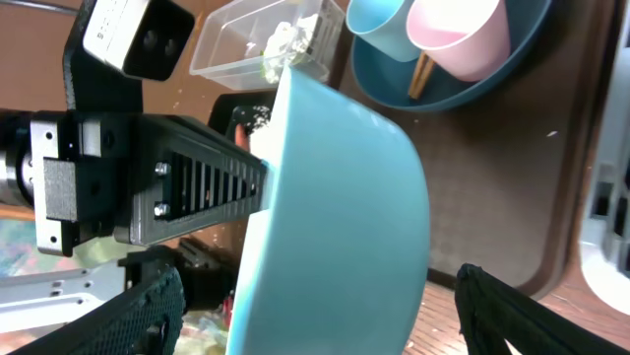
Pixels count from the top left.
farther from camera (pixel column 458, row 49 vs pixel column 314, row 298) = Pixel column 458, row 49
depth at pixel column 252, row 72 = 52.7 cm
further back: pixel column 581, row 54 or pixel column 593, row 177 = Pixel column 581, row 54
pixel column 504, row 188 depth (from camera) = 28.1 cm
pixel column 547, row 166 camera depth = 26.2 cm
